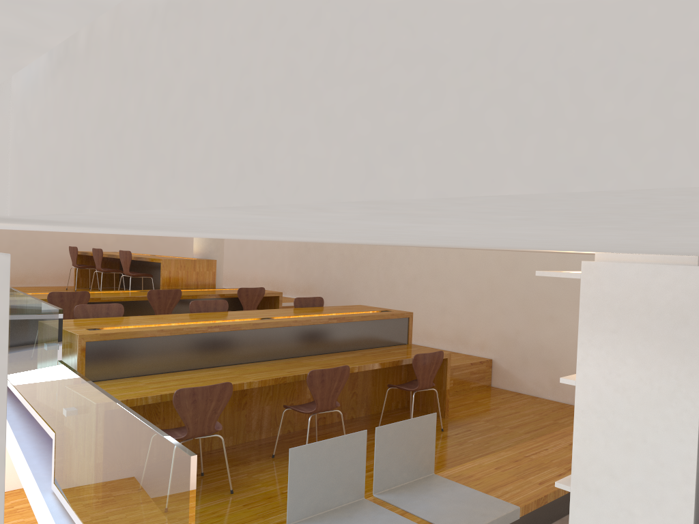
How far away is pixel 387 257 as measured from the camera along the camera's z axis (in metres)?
8.19

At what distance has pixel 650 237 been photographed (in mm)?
353

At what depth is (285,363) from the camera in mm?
4748

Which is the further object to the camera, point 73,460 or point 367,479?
point 367,479

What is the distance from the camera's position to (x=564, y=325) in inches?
248

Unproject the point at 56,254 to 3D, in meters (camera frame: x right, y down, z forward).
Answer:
(-4.89, -0.12, 10.13)

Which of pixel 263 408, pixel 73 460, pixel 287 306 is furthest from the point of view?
pixel 287 306

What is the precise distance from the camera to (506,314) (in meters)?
6.81

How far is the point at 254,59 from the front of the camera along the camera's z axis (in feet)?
0.67

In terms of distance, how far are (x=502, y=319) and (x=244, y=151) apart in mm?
6912

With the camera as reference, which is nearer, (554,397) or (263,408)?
(263,408)

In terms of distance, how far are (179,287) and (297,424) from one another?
3363 millimetres

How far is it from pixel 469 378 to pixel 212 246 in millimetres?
4007

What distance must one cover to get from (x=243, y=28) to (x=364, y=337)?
212 inches

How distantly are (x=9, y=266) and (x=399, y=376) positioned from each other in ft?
18.1

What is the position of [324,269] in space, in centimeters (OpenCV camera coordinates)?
(-38, 11, 915)

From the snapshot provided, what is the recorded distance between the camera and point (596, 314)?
1807 mm

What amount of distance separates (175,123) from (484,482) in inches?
128

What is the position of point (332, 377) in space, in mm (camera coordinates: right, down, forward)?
(-121, 805, 4211)

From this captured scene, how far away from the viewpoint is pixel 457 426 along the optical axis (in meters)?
5.30

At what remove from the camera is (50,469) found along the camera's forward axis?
161 inches

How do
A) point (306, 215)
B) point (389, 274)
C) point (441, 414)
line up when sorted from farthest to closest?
point (389, 274), point (441, 414), point (306, 215)

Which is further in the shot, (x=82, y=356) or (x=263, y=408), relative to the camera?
(x=263, y=408)
